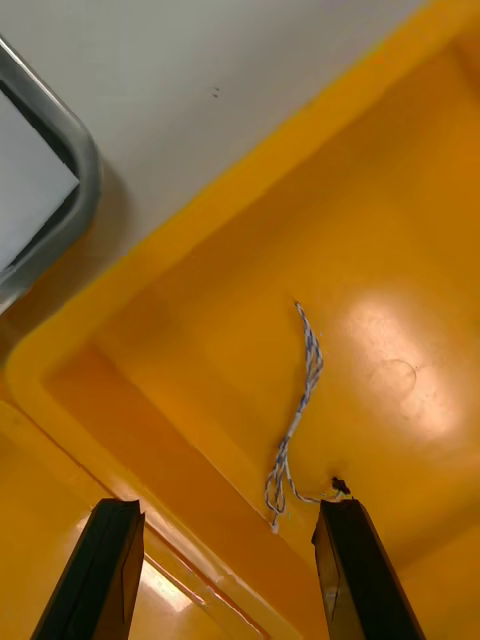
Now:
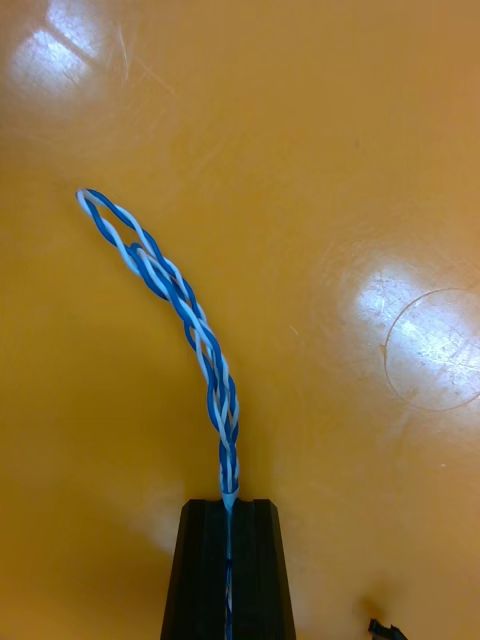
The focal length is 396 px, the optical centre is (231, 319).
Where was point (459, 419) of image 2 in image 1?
[391, 408]
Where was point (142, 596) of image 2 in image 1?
[255, 446]
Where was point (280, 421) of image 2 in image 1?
[327, 392]
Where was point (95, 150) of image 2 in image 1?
[295, 287]
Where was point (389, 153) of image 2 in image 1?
[392, 310]
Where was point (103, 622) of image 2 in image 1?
[237, 452]
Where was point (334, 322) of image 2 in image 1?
[356, 362]
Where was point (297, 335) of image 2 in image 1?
[342, 364]
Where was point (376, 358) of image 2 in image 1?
[367, 378]
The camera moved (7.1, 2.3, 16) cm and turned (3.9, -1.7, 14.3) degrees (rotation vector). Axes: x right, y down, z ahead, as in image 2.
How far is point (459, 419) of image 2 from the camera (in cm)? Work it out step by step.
Match in image 1: (391, 408)
Lens distortion: small
With the camera's turn undone = (391, 408) rotated by (-3.9, 1.7, -14.3) degrees = (428, 393)
Disparity in x = 428 - 459 = -31 px
Pixels from centre = 428 - 231 = 197 px
Depth = (focal length * move right - pixels from centre * move ahead) / disparity = (396 * 7.1 - 197 * 16) / (-31) = (2811.6 - 3152) / (-31) = -340.4 / (-31) = 11.0 cm
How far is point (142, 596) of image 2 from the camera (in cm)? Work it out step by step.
Match in image 1: (255, 446)
Lens distortion: small
With the camera's turn undone = (255, 446) rotated by (-3.9, 1.7, -14.3) degrees = (302, 465)
Disparity in x = 302 - 142 = 160 px
Pixels from centre = 302 - 231 = 71 px
Depth = (focal length * move right - pixels from centre * move ahead) / disparity = (396 * 7.1 - 71 * 16) / 160 = (2811.6 - 1136) / 160 = 1675.6 / 160 = 10.5 cm
